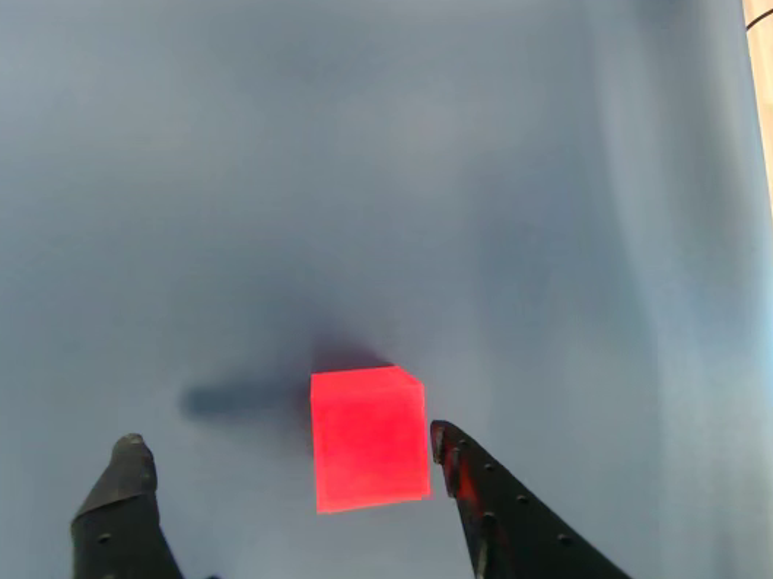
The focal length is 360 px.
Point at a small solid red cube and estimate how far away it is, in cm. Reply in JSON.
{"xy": [369, 414], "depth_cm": 11.1}
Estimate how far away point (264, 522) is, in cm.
14.8
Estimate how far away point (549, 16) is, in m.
0.163
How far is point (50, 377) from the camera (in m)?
0.136
